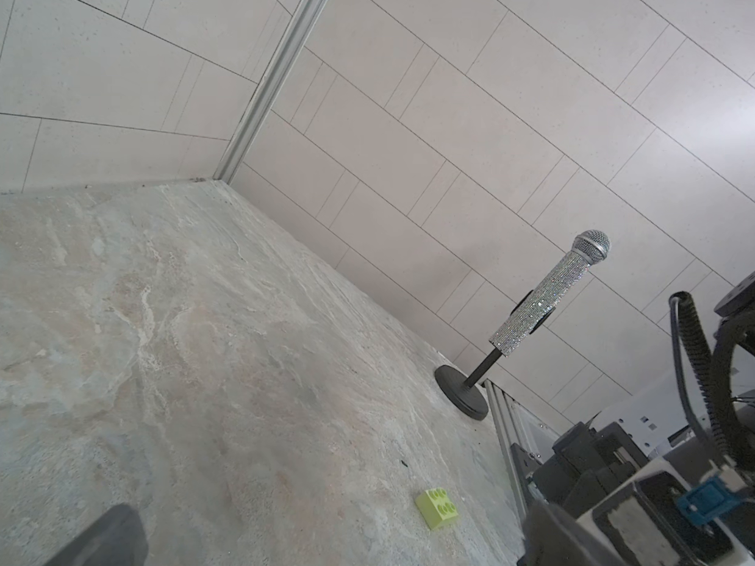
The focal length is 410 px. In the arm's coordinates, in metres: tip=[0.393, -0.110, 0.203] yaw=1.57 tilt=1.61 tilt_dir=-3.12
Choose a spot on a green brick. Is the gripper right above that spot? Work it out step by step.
Green brick: pixel (433, 504)
Going straight down, the gripper lands: below the picture
Offset right in the picture ≈ 0.235 m
Offset up in the picture ≈ 0.231 m
Picture right, in the arm's axes = (cos(yaw), sin(yaw)) = (cos(1.57), sin(1.57)) = (0.001, 1.000)
Picture up, in the arm's axes = (-sin(yaw), cos(yaw)) = (-1.000, 0.001)
Move = offset right * picture right + offset up * picture up = 0.235 * (0.001, 1.000) + 0.231 * (-1.000, 0.001) = (-0.231, 0.235) m
Target = tip + move = (0.393, -0.110) + (-0.231, 0.235) = (0.162, 0.125) m
Length of the move = sqrt((-0.231)^2 + 0.235^2) = 0.330 m
Lined up (within 0.02 m)? 0.330 >= 0.02, so no
